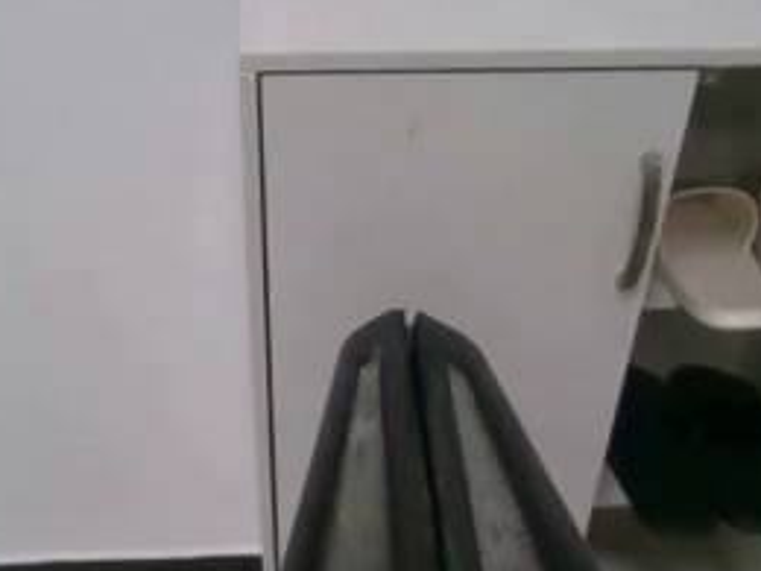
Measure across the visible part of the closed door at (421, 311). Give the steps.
True span ≈ 22.9 cm
Opposite edges: (266, 313), (640, 309)
Span in the image = √((640 - 266)² + (313 - 309)²) = 374 px
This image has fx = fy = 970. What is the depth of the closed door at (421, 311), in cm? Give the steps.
Distance = focal length × true span / span in the image = 970 × 22.9 / 374 = 59.4 cm
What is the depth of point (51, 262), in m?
0.843
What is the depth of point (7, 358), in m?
0.904
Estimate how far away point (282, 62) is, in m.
0.475
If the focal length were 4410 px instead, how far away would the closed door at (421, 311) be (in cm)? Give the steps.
Distance = focal length × true span / span in the image = 4410 × 22.9 / 374 = 270.0 cm
